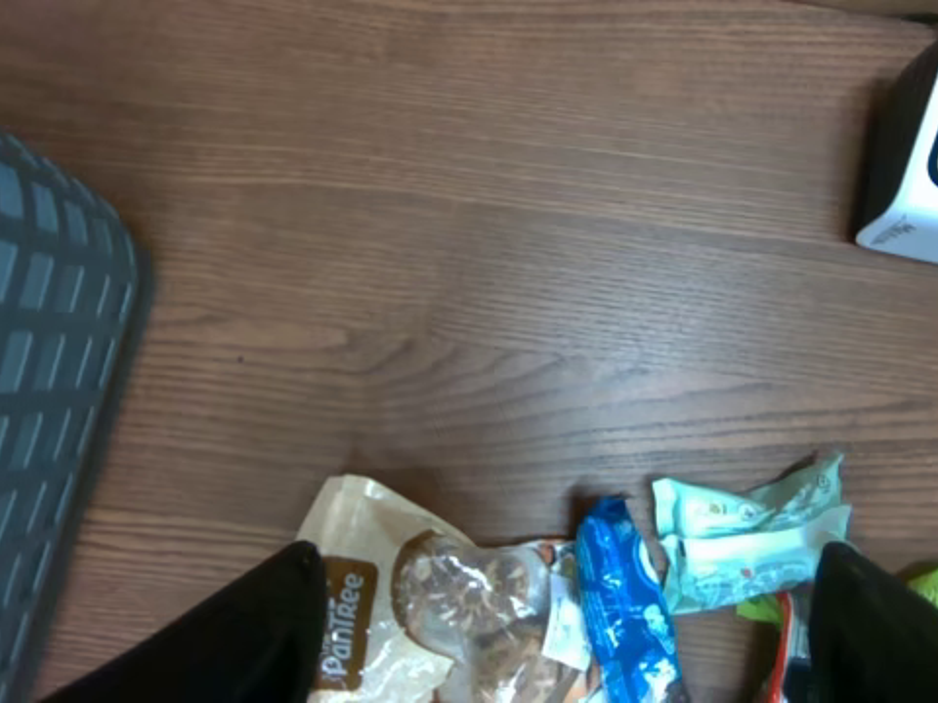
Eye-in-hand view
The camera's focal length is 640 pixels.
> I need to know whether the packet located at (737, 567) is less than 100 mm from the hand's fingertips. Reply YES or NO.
NO
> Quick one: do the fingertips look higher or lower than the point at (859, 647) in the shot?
In the shot, the fingertips appear higher than the point at (859, 647).
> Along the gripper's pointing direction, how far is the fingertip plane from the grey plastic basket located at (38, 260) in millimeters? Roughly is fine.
Ignoring sideways offset, the grey plastic basket is ahead of the fingertips along the gripper's axis by 190 mm.
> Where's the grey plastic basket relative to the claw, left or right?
In the photo, the grey plastic basket is found to the left of the gripper.
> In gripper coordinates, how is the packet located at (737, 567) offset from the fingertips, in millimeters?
The hand-frame displacement from the fingertips to the packet located at (737, 567) is 102 mm right, 196 mm down and 201 mm forward.
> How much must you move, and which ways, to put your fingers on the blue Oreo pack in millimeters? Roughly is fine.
I can touch the blue Oreo pack with my fingertips by moving 34 mm right, 198 mm down and 186 mm forward.
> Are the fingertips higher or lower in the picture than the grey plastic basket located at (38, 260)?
In the picture, the fingertips appear lower than the grey plastic basket located at (38, 260).
